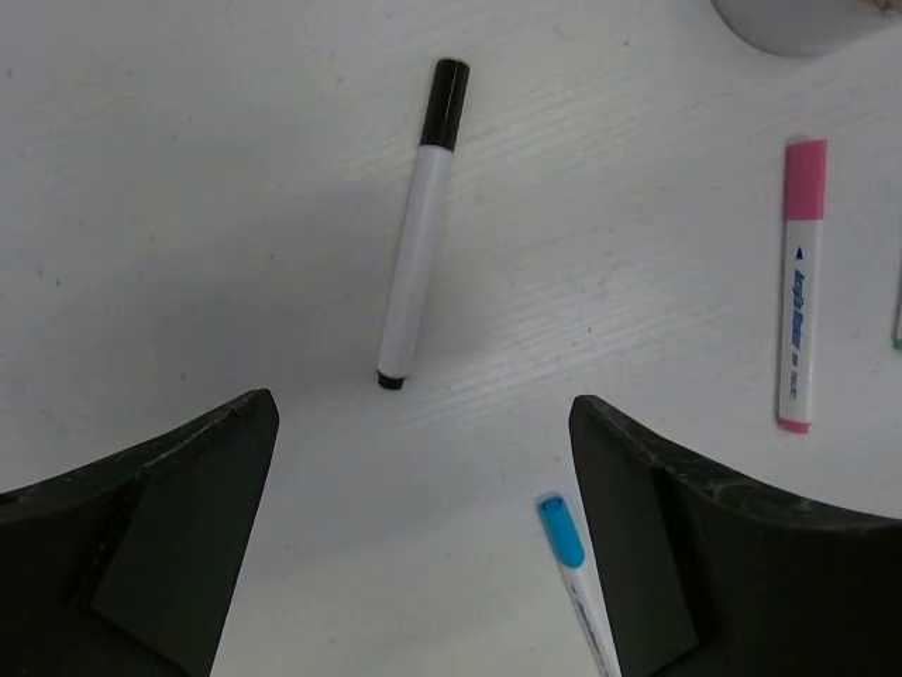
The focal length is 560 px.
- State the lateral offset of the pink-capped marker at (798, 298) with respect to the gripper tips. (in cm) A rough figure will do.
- right by 15 centimeters
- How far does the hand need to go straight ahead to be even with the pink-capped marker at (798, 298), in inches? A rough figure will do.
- 3 inches
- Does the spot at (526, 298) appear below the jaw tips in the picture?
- no
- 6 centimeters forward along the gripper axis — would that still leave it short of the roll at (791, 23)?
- yes
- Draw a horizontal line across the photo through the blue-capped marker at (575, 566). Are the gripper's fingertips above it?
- yes
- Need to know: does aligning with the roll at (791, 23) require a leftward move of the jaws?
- no
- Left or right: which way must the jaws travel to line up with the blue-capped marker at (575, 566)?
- right
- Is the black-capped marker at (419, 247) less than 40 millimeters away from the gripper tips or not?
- no
